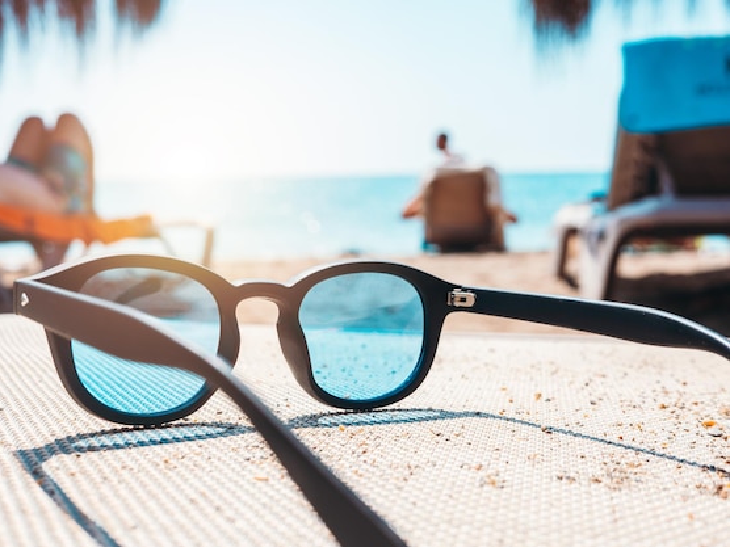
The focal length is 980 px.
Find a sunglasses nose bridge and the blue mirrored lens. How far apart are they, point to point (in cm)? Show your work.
Sunglasses nose bridge: at (261, 291), depth ≈ 31.6 cm
Blue mirrored lens: at (143, 375), depth ≈ 31.1 cm
Gap in the image plane ≈ 4.6 cm
Depth gap = 31.6 - 31.1 = 0.5 cm
Straight-line distance = sqrt(gap in the image plane^2 + depth gap^2) = sqrt(4.6^2 + 0.5^2) = 4.6 cm
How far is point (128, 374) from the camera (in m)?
0.312
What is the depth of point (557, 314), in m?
0.315
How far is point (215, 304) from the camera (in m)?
0.314
